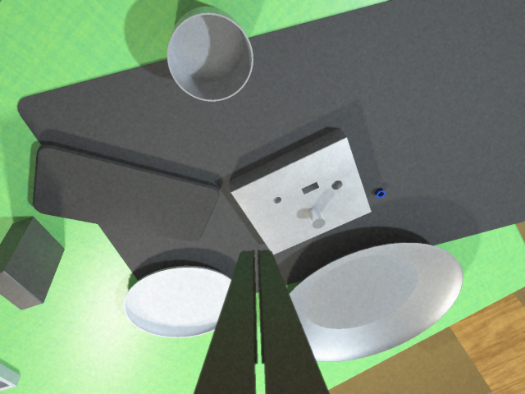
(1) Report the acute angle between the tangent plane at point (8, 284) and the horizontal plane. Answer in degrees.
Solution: 0
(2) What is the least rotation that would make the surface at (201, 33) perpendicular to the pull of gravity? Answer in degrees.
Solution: 0
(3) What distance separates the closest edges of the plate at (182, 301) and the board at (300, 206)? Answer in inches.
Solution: 2.5
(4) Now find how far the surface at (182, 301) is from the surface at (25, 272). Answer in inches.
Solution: 7.3
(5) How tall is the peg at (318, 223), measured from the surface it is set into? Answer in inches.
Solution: 0.6
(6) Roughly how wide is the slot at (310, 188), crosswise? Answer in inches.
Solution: 0.3
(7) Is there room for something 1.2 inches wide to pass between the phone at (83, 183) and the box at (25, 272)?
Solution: no
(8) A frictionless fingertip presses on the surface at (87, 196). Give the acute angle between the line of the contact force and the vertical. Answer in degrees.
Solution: 0
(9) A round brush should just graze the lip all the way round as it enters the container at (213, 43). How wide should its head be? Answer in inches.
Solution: 2.2
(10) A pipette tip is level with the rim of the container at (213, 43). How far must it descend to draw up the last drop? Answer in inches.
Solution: 1.3
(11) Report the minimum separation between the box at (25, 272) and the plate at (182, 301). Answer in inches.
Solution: 3.2
